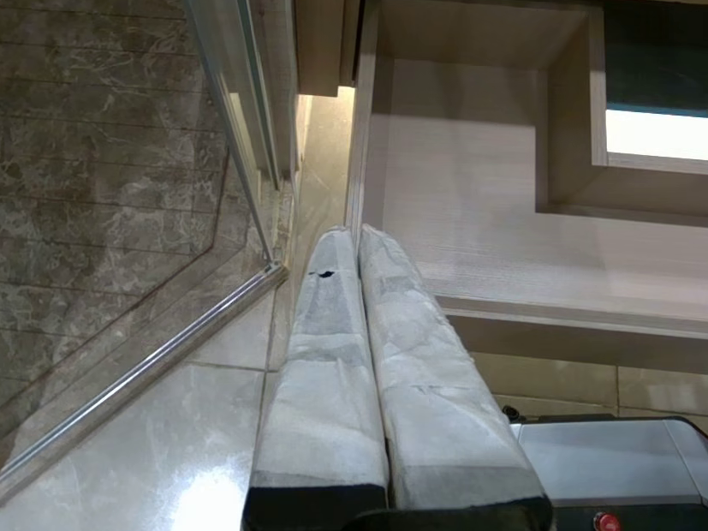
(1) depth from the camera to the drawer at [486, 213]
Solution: ~73.0 cm.
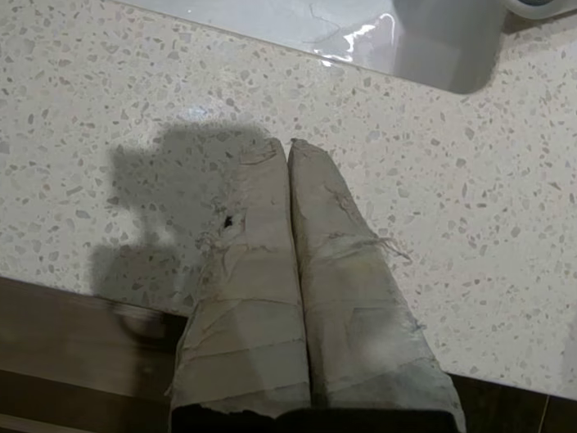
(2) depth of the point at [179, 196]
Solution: ~23.1 cm.
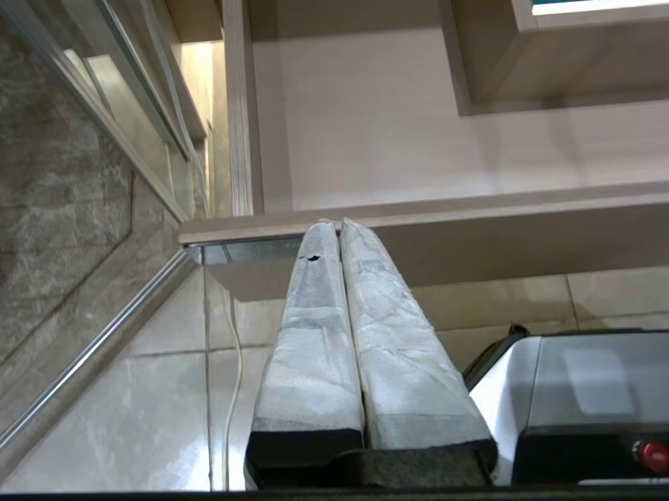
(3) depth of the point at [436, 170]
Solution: ~50.5 cm.
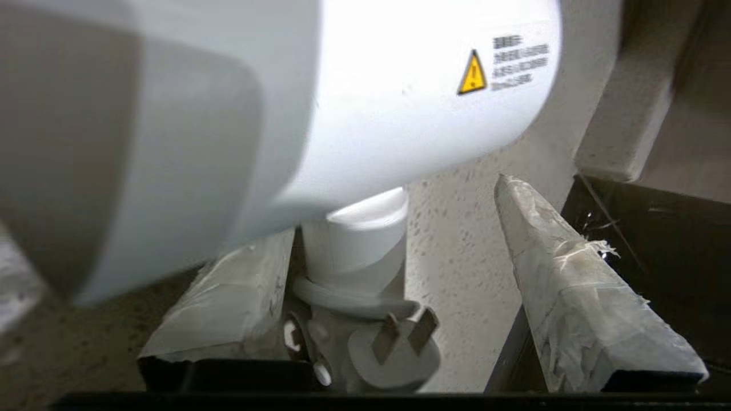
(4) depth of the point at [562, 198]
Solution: ~29.0 cm.
